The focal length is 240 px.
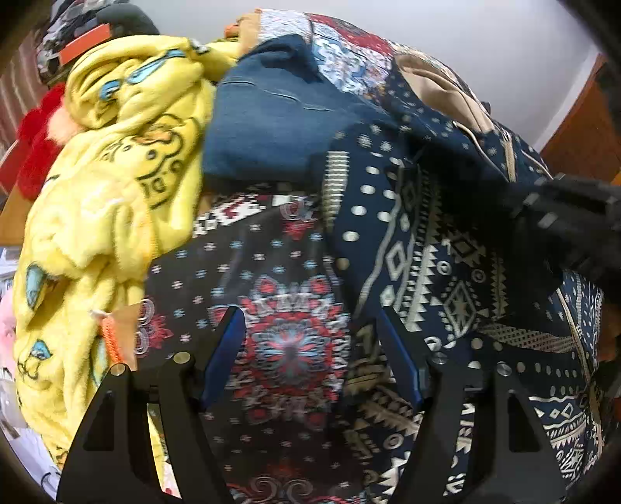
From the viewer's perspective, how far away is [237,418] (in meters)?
0.112

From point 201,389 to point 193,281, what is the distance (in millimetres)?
99

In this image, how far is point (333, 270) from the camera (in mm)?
156

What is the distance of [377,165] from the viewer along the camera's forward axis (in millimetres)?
173

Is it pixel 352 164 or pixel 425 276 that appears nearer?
pixel 425 276

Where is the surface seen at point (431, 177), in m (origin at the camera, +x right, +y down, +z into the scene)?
(0.105, -0.063, 0.183)

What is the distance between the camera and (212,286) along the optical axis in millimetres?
145

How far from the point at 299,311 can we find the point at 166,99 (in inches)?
9.21

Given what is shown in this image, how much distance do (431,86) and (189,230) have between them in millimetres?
399

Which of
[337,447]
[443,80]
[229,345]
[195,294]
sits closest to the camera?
[229,345]

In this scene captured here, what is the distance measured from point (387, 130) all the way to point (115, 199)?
0.775 feet

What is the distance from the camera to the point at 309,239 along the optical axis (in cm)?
17.2

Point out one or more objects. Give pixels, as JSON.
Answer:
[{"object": "blanket", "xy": [97, 217]}]

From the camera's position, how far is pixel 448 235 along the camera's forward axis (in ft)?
0.539

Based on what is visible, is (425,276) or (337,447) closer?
(337,447)

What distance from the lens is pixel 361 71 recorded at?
37.8cm

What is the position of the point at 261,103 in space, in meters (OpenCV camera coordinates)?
(-0.053, -0.155, 0.216)

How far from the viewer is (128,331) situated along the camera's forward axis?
0.128 meters
